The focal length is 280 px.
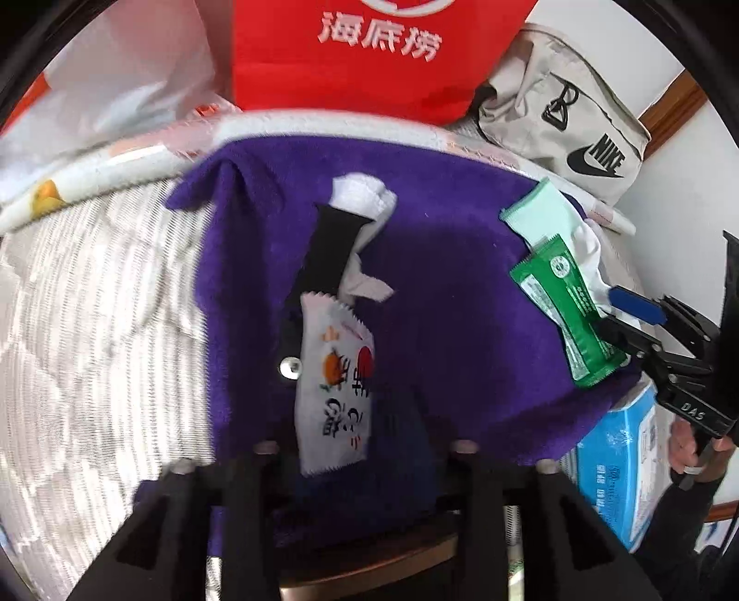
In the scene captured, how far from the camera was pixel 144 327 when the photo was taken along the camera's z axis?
0.404 ft

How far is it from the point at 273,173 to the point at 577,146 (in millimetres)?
330

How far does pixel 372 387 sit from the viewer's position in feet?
0.467

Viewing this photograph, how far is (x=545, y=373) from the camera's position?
7.06 inches

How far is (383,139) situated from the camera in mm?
161

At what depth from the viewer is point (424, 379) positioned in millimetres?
152

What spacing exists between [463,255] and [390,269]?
0.061 m

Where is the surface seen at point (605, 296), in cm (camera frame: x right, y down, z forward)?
(20.3, -2.1, 17.6)

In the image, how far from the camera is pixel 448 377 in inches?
6.17

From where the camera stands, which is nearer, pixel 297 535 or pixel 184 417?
pixel 297 535

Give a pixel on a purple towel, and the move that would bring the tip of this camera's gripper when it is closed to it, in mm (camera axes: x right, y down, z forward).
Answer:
(443, 286), offset (50, -57, 45)

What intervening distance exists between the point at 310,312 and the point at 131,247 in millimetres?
135

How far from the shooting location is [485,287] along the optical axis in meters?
0.186

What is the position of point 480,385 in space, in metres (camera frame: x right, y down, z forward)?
(0.071, 0.040, 0.162)

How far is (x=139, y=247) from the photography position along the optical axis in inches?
5.23

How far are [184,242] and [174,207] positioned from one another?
24 millimetres

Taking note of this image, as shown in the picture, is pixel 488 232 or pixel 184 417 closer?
pixel 184 417

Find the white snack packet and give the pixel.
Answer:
(335,388)

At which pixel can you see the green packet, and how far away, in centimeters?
(561,305), 18.2 centimeters

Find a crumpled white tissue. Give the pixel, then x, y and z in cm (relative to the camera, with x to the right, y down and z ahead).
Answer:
[362,199], at (-0.1, -7.0, 15.2)

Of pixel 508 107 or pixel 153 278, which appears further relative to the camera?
pixel 508 107

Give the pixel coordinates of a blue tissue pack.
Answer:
(619, 467)

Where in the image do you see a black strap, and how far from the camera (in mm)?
[330, 254], 135 mm
